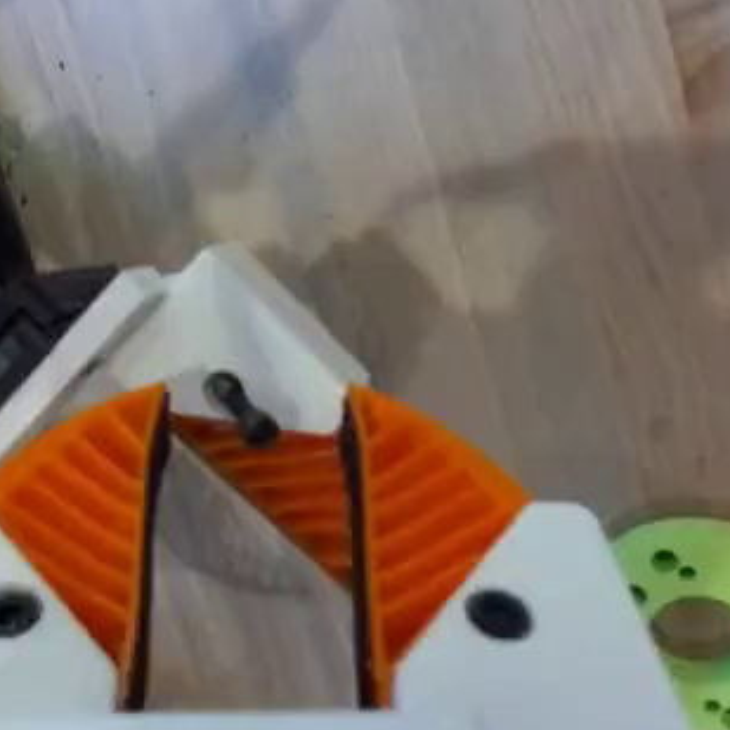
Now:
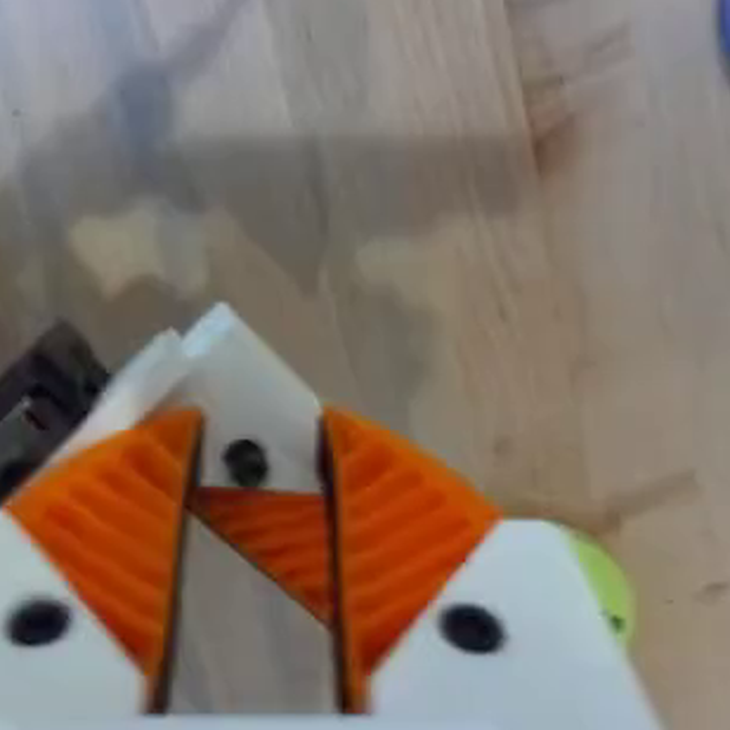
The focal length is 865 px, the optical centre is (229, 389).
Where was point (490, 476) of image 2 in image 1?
[646, 462]
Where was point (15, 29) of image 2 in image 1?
[152, 16]
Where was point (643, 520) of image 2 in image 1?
out of view
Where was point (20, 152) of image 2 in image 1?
[156, 130]
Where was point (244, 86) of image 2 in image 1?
[361, 47]
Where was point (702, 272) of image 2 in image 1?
out of view
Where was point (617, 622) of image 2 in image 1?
out of view
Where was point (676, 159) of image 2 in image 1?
out of view
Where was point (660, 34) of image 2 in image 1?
out of view
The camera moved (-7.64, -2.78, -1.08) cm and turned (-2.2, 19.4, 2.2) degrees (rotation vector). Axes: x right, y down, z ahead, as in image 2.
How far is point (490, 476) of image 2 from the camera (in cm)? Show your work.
Same point in image 1: (646, 462)
Lens distortion: small
Corrected for the turn = (646, 462) rotated by (2.2, -19.4, -2.2) degrees = (326, 414)
Parallax in x = 326 - 490 = -164 px
Pixels from centre = 326 - 229 = 97 px
Depth = (focal length · move right - pixels from centre · move ahead) / parallax = (865 · (-7.64) - 97 · (-1.08)) / (-164) = (-6608.6 - (-104.76)) / (-164) = -6503.84 / (-164) = 39.7 cm
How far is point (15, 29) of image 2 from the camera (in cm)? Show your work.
Same point in image 1: (152, 16)
Lens distortion: small
Corrected for the turn = (152, 16) rotated by (2.2, -19.4, -2.2) degrees = (-187, -54)
Parallax in x = -187 - 15 = -202 px
Pixels from centre = -187 - 229 = -416 px
Depth = (focal length · move right - pixels from centre · move ahead) / parallax = (865 · (-7.64) - (-416) · (-1.08)) / (-202) = (-6608.6 - 449.28) / (-202) = -7057.88 / (-202) = 34.9 cm
